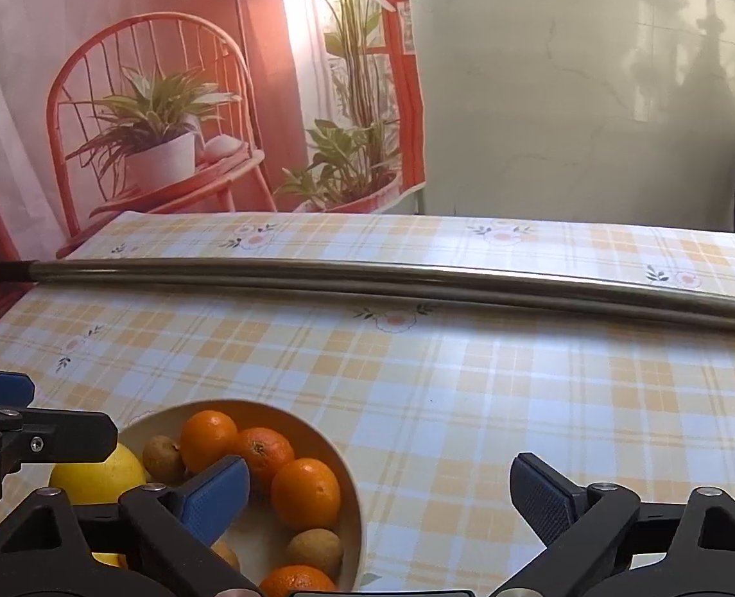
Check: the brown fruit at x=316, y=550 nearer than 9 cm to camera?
no
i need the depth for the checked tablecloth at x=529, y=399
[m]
Somewhere near 0.294 m.
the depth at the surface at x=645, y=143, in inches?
Around 47.7 in.
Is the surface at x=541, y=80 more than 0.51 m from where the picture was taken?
yes
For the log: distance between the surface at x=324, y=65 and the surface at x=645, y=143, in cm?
It's about 94.8 cm.
